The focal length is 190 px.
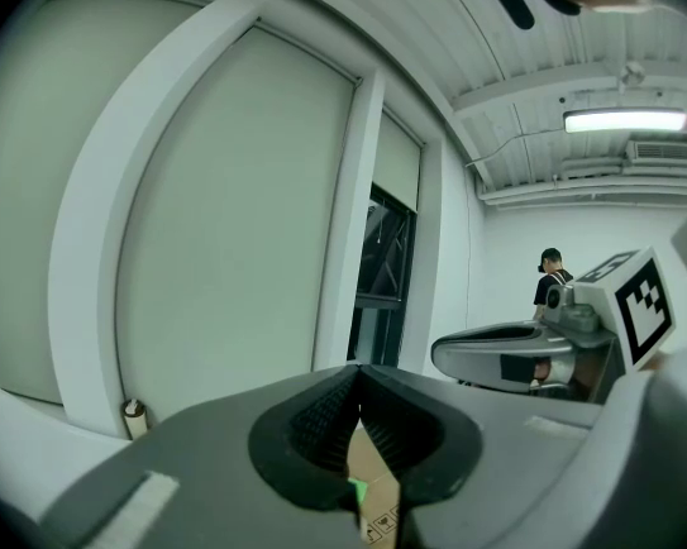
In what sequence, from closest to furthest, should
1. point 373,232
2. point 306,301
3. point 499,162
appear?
1. point 306,301
2. point 373,232
3. point 499,162

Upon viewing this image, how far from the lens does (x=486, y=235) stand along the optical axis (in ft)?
7.313

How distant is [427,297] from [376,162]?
1.062 m

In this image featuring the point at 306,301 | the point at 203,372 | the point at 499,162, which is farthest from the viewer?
the point at 499,162

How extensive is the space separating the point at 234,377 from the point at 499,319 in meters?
2.793

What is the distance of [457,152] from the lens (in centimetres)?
164.2

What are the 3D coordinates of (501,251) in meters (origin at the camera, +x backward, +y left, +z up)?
(-2.058, -2.115, 0.322)

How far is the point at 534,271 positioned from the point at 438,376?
181.6cm

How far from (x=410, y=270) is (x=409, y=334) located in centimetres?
53.2

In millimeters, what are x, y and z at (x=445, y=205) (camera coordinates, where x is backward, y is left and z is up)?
(-1404, -848, 584)

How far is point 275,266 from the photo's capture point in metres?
0.810

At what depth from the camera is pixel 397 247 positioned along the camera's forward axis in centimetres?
157.9

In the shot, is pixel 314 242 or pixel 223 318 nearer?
pixel 223 318

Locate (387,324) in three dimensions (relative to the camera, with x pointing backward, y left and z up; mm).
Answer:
(-1586, -380, -436)

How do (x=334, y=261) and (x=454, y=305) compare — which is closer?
(x=334, y=261)

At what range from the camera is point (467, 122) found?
1331mm

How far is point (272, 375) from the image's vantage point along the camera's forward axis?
80.2 cm

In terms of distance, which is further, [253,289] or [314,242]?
[314,242]

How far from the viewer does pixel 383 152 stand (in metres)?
1.230

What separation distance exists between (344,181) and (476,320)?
225.1 centimetres

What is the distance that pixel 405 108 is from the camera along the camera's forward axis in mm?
1179

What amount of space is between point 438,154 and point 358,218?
4.081ft

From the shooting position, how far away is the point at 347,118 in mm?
998
